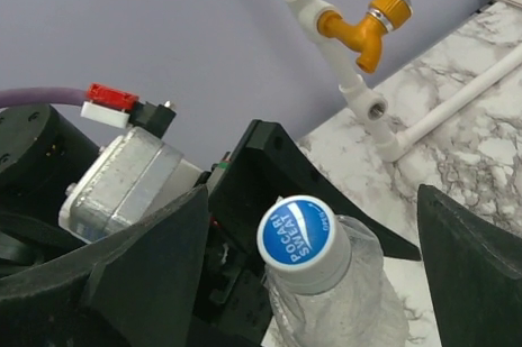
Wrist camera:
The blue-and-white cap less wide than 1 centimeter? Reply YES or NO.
NO
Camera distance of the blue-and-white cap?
15.2 centimeters
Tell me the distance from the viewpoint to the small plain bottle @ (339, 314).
17.7 centimeters
